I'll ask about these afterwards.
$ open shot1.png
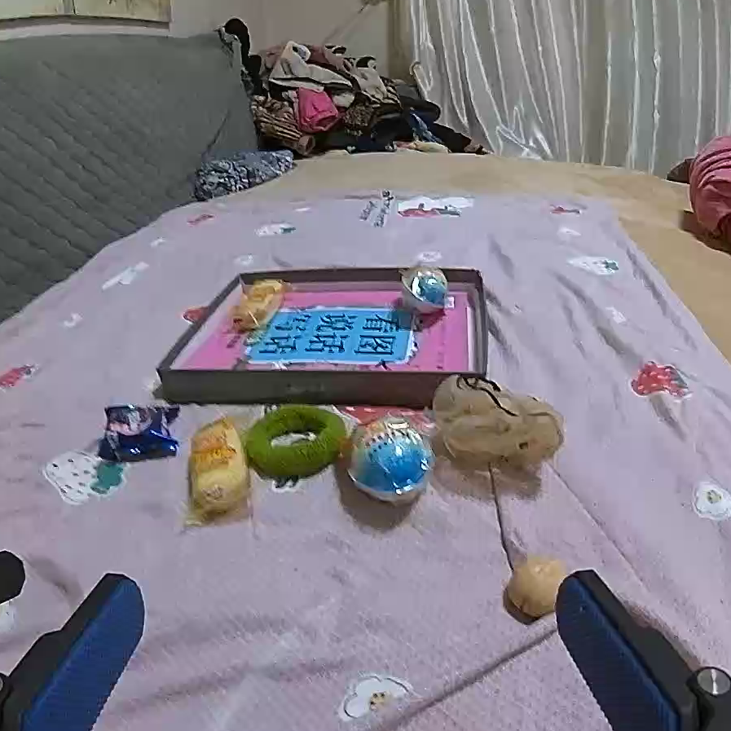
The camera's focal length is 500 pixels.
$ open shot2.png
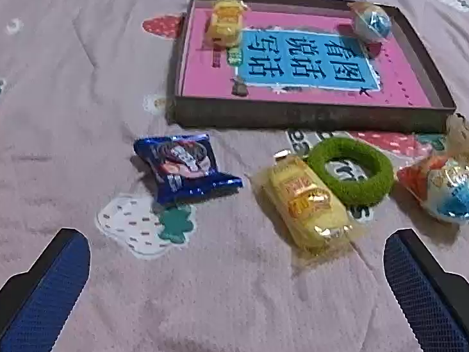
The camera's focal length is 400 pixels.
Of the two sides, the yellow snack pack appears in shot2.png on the right.
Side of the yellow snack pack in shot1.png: left.
